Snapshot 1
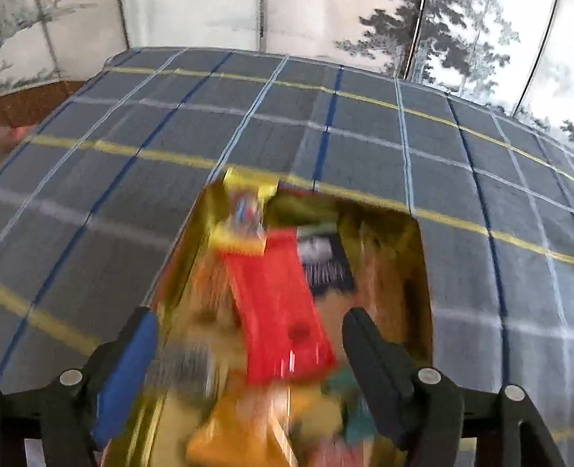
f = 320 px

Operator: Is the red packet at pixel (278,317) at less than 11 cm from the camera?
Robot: no
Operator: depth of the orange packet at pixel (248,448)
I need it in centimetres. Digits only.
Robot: 15.7
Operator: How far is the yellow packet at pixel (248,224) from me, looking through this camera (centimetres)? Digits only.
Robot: 23.3
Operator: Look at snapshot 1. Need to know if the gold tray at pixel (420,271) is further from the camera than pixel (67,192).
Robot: no
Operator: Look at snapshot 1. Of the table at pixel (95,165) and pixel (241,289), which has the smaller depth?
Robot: pixel (241,289)
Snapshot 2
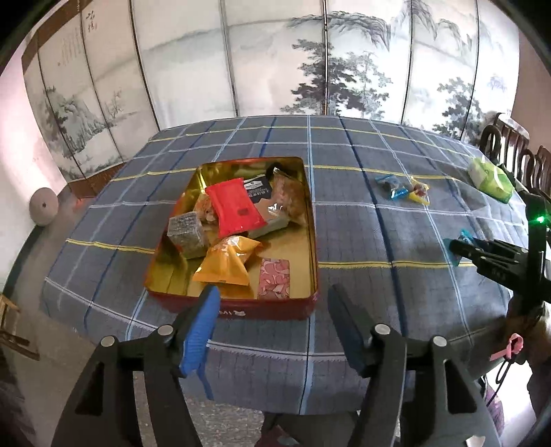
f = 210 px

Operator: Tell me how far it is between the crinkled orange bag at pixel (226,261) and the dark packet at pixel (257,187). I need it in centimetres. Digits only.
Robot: 14.5
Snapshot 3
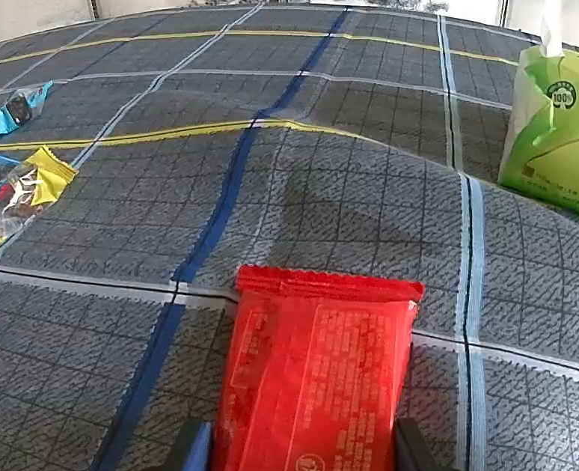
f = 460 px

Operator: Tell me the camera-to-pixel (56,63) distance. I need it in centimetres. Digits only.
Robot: 41.7
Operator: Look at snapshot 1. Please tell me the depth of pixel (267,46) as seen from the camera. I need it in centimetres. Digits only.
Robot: 97.0
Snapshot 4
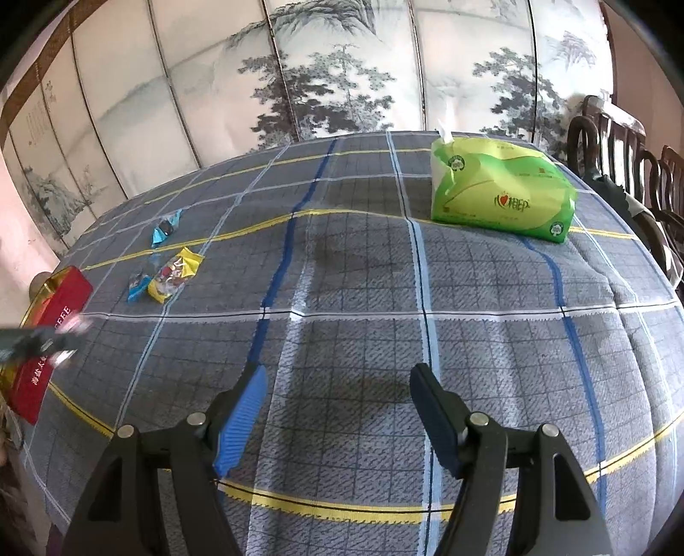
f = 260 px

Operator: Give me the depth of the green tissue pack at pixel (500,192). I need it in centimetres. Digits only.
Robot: 16.6
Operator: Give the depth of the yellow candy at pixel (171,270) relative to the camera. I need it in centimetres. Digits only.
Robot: 20.1
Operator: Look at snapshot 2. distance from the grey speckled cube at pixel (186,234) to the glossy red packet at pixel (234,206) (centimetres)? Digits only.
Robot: 8.0
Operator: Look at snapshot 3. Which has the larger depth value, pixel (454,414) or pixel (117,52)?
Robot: pixel (117,52)
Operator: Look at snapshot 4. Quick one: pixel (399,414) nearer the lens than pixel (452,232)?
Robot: yes
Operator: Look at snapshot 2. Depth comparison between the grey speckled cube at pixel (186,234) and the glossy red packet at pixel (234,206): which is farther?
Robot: glossy red packet
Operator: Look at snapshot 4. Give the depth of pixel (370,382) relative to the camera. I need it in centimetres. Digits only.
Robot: 12.8
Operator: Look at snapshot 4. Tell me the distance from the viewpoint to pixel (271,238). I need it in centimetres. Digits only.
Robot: 22.8
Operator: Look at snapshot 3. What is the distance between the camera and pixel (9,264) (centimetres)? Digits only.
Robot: 18.4
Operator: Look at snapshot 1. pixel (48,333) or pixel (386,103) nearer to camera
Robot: pixel (48,333)
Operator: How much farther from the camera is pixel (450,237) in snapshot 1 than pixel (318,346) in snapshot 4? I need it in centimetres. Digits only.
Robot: 15.8
